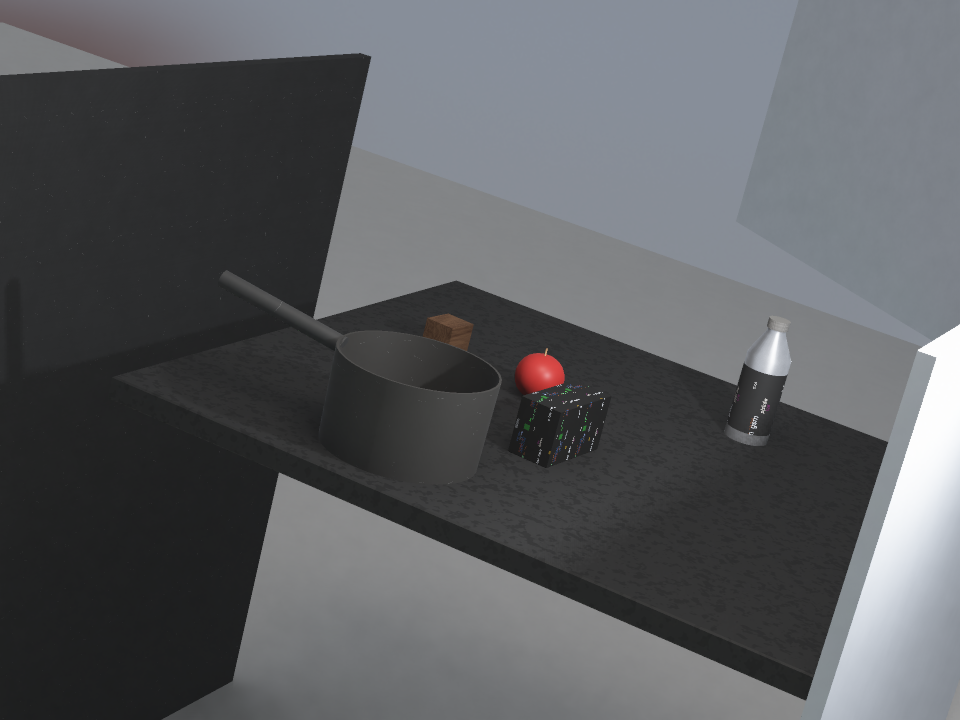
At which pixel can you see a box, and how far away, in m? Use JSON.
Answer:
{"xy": [559, 423], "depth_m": 2.460}

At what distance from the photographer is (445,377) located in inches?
97.48

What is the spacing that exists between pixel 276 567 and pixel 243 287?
5.579 feet

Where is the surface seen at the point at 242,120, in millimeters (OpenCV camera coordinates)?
(-346, -349, 2945)

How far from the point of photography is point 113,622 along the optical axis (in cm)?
311.4

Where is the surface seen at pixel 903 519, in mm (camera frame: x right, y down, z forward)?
(439, 165, 2094)

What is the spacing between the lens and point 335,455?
2.345m

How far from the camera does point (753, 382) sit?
8.967 ft

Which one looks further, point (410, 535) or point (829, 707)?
point (410, 535)

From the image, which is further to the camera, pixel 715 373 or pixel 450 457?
pixel 715 373

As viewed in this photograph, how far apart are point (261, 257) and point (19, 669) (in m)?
0.719

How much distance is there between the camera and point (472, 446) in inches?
92.60

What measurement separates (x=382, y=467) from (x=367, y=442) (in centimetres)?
3.3

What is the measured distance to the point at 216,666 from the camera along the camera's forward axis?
3474 mm

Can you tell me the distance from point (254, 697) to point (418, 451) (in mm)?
1333

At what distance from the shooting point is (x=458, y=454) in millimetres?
2337

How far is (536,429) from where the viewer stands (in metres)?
2.475

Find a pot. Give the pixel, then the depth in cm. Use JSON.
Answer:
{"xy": [390, 410], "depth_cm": 229.5}

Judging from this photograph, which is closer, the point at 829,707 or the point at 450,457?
the point at 829,707
